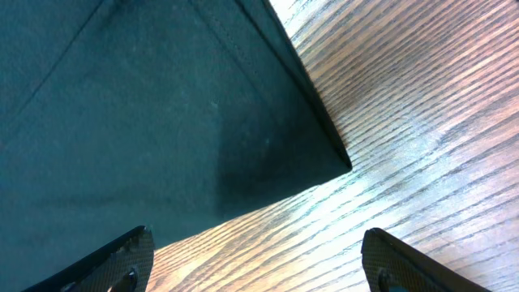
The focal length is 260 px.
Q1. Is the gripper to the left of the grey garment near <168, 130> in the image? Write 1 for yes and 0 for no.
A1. 0

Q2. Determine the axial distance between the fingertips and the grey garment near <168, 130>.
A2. 7.4 cm

